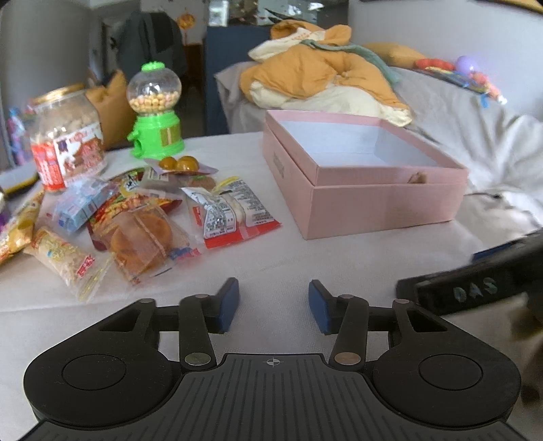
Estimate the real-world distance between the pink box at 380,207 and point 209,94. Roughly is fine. 1499 mm.
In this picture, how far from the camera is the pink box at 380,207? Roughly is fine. 201 mm.
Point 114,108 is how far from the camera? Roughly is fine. 1085 mm.
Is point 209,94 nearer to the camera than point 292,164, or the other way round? Point 292,164.
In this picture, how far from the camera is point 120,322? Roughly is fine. 75 mm.
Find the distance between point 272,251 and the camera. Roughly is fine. 201 mm.
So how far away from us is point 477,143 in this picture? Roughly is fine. 645 mm.
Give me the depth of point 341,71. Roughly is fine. 998 mm.
